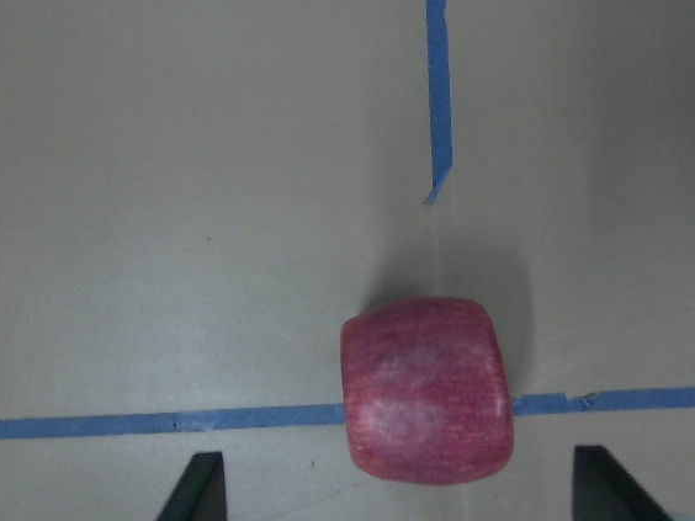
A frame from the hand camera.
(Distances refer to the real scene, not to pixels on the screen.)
(1) How far is it from the point at [657, 40] over to the point at [515, 371]? Answer in a sentence.
Solution: Taking depth into account, the point at [657, 40] and the point at [515, 371] are 170 millimetres apart.
(2) How far apart are the point at [199, 328] and the point at [500, 484] in real space, point to point? Answer in a sentence.
Solution: As the crow flies, the point at [199, 328] to the point at [500, 484] is 165 millimetres.
(3) Estimate the camera's range to the point at [562, 485]. Answer in a sentence.
Solution: Seen from the camera, the point at [562, 485] lies at a depth of 277 millimetres.
(4) From the camera, how far is the point at [500, 484]? Answer in a sentence.
Solution: From where the picture was taken, the point at [500, 484] is about 278 millimetres away.
(5) Find the distance between the point at [610, 325] and the camera. Answer in a sentence.
Solution: In this image, the depth of the point at [610, 325] is roughly 272 millimetres.
(6) How far off is the point at [657, 40] from whoever took this picture? Answer in a sentence.
Solution: Along the camera's viewing axis, the point at [657, 40] is 266 millimetres out.
(7) Find the depth of the point at [515, 371]. Answer in a sentence.
Solution: From where the picture was taken, the point at [515, 371] is about 275 millimetres away.
